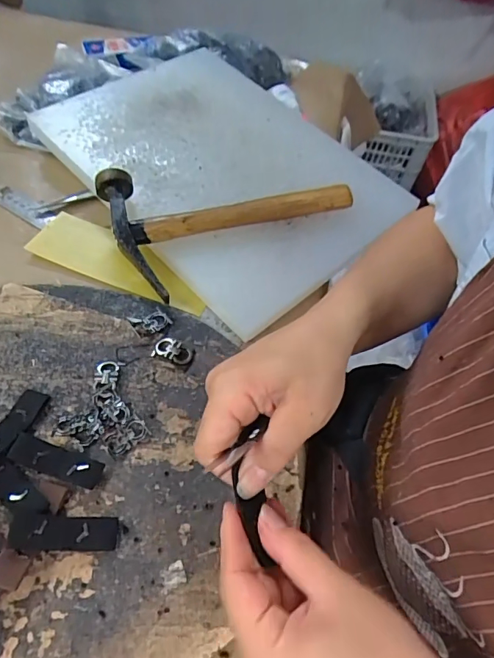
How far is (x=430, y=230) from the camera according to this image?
0.380m

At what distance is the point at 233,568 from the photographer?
21.9 cm

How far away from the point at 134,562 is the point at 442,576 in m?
0.179

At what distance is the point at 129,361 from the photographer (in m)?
0.369

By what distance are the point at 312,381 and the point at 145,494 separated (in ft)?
0.478

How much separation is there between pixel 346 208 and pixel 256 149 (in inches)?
4.99

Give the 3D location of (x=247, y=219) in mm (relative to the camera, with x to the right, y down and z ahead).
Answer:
(0, -106, 443)

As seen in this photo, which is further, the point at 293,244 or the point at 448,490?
the point at 293,244

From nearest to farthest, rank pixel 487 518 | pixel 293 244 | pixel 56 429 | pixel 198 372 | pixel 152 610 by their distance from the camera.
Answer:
pixel 487 518, pixel 152 610, pixel 56 429, pixel 198 372, pixel 293 244

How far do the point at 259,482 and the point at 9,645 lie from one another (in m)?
0.170

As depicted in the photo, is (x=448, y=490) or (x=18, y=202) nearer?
(x=448, y=490)

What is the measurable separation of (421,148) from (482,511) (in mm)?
1519

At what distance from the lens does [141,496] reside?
1.013 ft

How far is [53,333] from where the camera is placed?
0.379 m

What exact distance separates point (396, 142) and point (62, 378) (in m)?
1.412

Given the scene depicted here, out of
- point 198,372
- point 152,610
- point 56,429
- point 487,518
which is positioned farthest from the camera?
point 198,372

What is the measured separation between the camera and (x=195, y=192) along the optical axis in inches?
19.00

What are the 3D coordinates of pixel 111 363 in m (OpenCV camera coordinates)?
(-0.107, 0.028, 0.364)

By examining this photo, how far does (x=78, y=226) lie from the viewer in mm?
477

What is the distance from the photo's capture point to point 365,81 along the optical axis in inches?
59.24

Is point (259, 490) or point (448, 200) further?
point (448, 200)

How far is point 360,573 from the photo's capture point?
31.9 cm

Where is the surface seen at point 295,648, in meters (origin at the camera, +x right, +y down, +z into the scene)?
(0.020, 0.132, 0.190)
